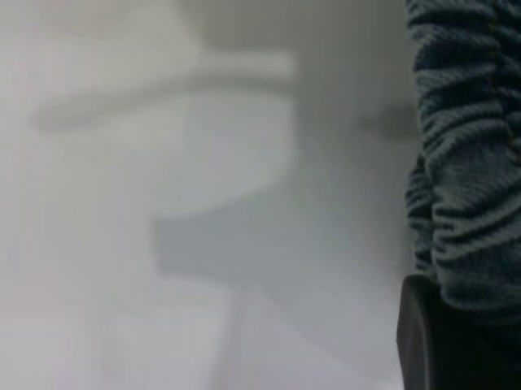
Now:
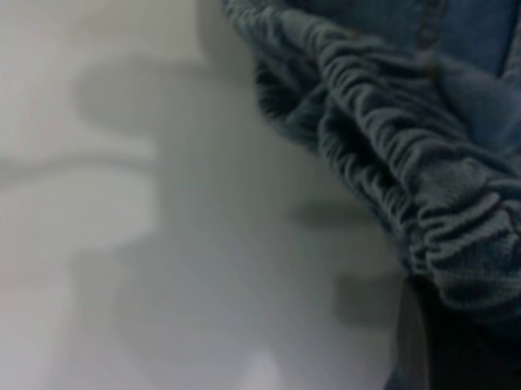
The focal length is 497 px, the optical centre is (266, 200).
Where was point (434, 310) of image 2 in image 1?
on the gripper
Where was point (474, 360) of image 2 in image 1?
on the gripper
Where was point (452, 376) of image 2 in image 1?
on the gripper
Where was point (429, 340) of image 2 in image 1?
on the gripper
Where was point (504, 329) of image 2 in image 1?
on the gripper
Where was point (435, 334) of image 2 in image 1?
on the gripper
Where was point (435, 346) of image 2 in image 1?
on the gripper
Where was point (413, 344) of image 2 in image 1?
on the gripper
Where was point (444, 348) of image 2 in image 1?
on the gripper
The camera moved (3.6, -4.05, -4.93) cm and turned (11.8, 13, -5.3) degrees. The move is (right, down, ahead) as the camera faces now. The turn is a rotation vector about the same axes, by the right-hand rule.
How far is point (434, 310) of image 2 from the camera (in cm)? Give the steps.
Same point in image 1: it moves with the camera, so can't triangulate
Depth ~ 10.8 cm
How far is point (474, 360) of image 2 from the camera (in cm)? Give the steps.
Same point in image 1: it moves with the camera, so can't triangulate
Depth ~ 9.2 cm
